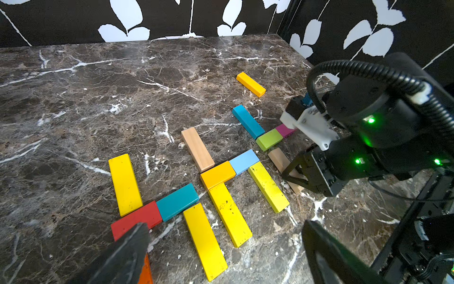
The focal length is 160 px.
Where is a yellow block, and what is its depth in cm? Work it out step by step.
Location: (207, 246)
Edge pixels: (195, 246), (215, 237)
Apparent span = √((215 − 195)² + (246 − 237)²) = 22 px
Actual span ≈ 3.0 cm
Depth = focal length × actual span / apparent span = 160 × 3.0 / 22 = 21.8 cm
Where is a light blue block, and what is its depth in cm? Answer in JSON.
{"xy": [245, 160], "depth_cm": 31.6}
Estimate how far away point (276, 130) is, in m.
0.38
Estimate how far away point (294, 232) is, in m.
0.28
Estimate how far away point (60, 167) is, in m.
0.25
